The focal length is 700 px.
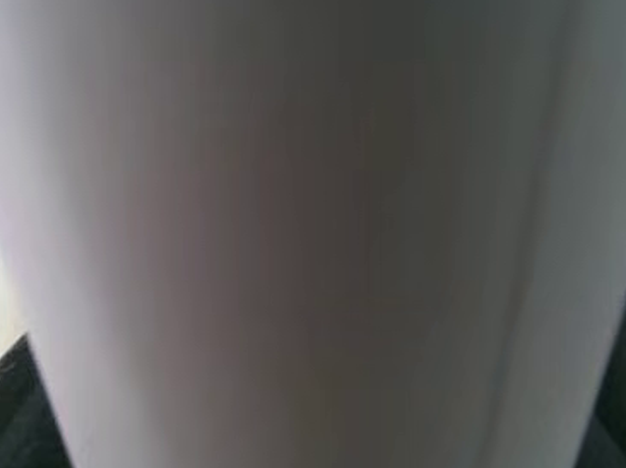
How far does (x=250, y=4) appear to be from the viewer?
40mm

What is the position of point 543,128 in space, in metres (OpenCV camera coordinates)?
(0.015, -0.007, 0.044)

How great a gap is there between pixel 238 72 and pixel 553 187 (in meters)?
0.022

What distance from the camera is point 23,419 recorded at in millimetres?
64

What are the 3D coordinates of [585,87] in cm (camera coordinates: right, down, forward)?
(1.7, -0.9, 4.4)

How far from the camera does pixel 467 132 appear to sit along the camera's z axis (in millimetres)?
43

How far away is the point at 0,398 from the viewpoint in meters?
0.066

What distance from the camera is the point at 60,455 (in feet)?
0.209

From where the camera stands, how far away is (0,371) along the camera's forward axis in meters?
0.070

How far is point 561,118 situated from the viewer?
44 mm

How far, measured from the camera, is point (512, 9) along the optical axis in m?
0.040

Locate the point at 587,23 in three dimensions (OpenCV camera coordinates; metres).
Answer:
(0.017, -0.013, 0.042)

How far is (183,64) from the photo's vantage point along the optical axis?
1.63 inches
